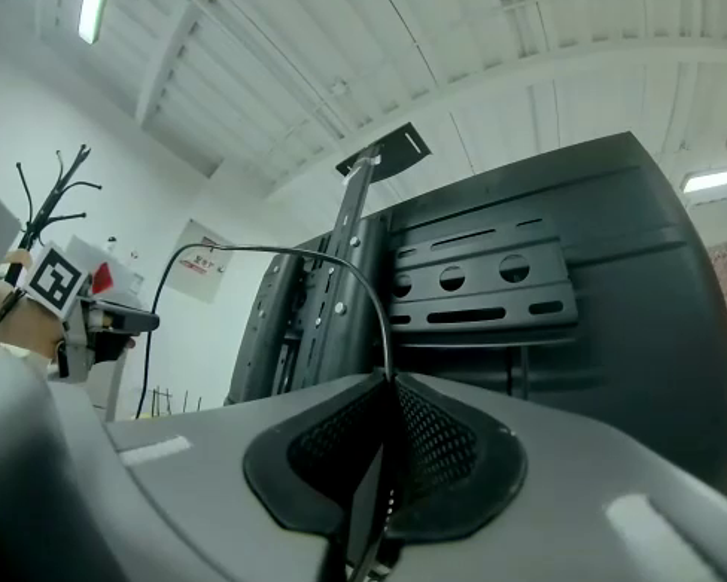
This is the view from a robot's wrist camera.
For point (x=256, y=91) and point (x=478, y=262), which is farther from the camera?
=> Point (x=256, y=91)
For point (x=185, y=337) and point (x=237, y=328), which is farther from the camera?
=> Point (x=237, y=328)
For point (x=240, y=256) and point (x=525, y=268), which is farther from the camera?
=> Point (x=240, y=256)
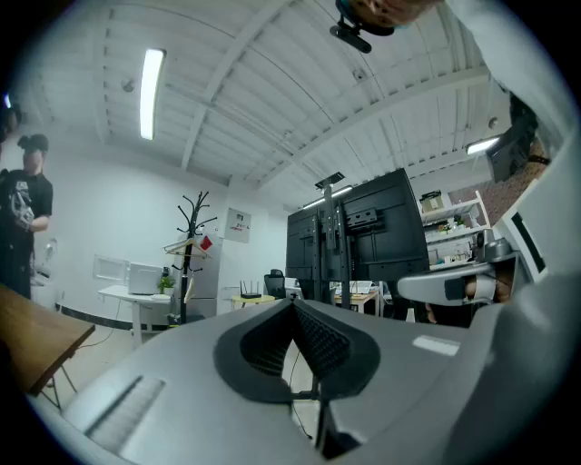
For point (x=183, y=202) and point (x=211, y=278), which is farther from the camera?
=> Point (x=183, y=202)
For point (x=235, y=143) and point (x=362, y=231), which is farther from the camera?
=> Point (x=235, y=143)
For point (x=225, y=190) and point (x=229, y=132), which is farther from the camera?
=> Point (x=225, y=190)
